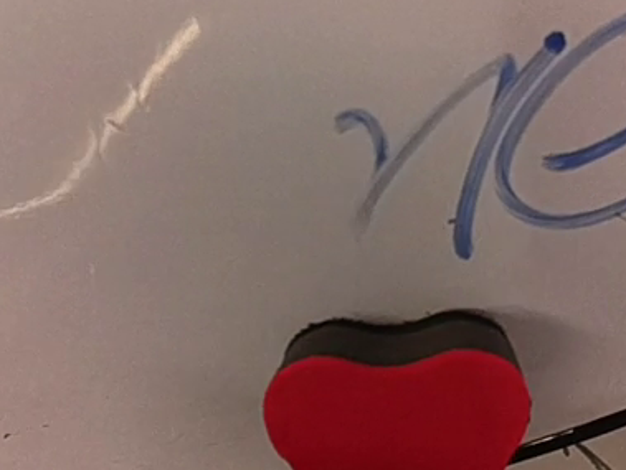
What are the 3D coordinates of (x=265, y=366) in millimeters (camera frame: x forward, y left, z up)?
(97, 9, -23)

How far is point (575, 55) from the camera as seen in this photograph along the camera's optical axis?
2.72 inches

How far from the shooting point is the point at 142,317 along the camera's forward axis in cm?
9.3

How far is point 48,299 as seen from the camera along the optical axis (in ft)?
0.297

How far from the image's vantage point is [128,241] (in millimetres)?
86

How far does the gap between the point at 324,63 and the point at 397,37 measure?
0.033 feet

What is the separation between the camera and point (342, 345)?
3.19 inches

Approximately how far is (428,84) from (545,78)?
1.7 centimetres

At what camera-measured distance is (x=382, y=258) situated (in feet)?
0.282

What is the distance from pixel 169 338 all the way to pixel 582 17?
8.3cm

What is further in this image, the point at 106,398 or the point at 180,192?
the point at 106,398

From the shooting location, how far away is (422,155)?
0.078 metres

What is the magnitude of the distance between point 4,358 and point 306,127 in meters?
0.074

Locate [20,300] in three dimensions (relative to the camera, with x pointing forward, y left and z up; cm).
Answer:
(9.0, 5.2, -1.2)

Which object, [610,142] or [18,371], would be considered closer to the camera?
[610,142]

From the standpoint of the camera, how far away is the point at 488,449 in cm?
7.4
